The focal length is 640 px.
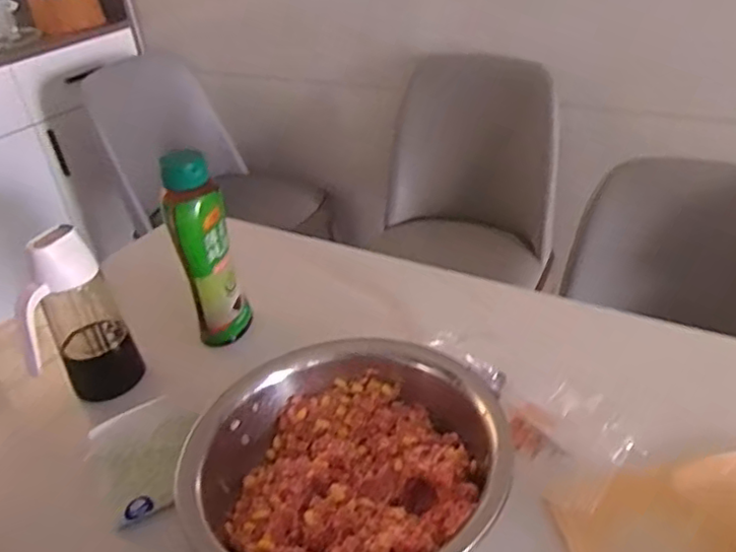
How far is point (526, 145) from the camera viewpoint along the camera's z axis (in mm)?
1421

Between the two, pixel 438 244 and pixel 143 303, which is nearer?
pixel 143 303

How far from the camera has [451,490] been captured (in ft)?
1.772

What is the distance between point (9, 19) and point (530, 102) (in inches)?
57.88

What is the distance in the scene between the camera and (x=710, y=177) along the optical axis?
88.3 centimetres

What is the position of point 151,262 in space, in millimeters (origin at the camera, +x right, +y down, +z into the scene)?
(-352, -22, 1058)

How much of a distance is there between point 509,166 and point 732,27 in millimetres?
693

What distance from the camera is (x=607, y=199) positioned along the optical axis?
959 mm

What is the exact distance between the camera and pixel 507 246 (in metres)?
1.516

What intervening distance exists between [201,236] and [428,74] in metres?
0.914

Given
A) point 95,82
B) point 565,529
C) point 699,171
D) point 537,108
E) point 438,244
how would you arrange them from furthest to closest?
point 95,82, point 438,244, point 537,108, point 699,171, point 565,529

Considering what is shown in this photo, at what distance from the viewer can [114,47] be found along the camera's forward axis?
1876 mm

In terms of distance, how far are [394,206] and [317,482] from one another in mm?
1156

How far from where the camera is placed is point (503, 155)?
1472 mm

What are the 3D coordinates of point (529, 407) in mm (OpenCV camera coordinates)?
(169, 137, 666)

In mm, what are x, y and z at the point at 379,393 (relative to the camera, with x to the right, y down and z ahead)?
(11, 118, 645)

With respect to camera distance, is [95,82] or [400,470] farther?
[95,82]

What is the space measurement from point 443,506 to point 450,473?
0.091 ft

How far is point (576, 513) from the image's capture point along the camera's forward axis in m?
0.563

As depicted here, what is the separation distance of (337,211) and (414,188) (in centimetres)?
72.0

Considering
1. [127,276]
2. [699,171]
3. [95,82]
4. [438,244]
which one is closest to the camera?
[699,171]

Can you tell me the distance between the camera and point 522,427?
2.125 feet

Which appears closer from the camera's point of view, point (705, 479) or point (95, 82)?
point (705, 479)
